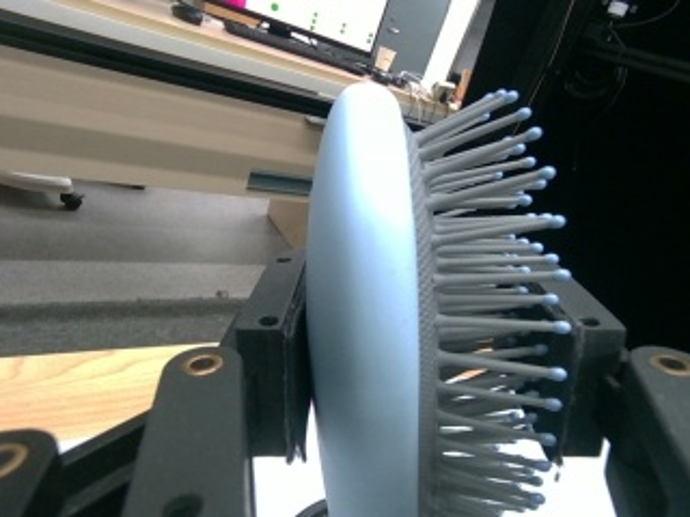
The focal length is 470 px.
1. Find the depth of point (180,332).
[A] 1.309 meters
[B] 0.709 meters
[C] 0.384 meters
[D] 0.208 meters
A
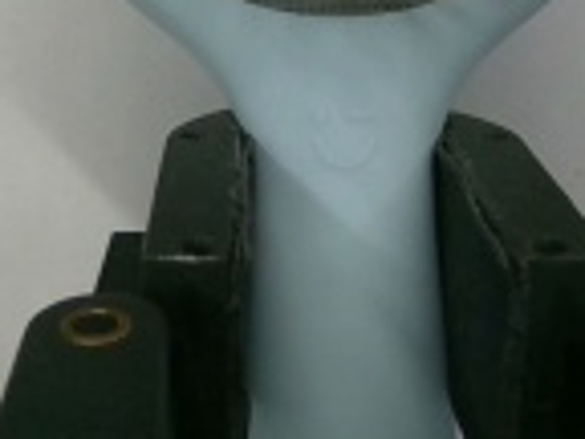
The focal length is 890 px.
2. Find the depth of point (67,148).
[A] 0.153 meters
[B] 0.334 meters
A
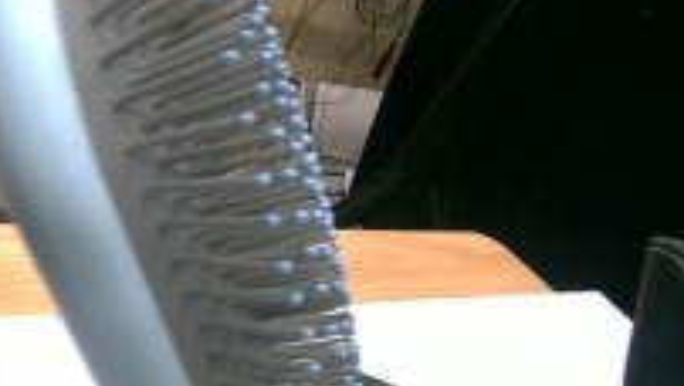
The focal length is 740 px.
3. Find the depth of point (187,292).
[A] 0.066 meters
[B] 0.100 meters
B
